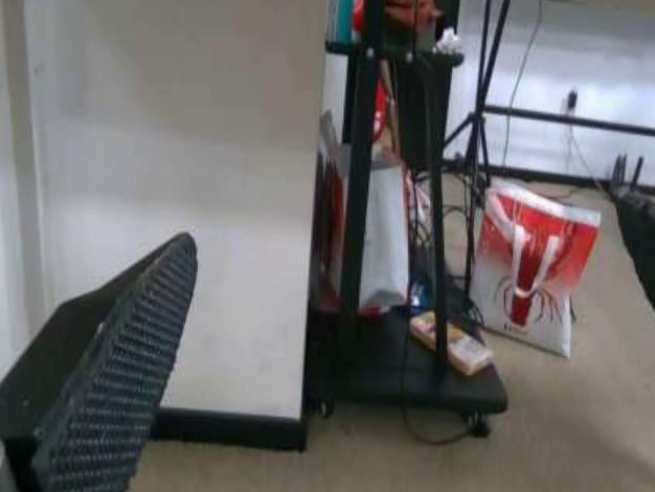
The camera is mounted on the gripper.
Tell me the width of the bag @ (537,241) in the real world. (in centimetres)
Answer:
Something like 26.7 cm.
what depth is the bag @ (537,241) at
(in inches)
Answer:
About 52.4 in.
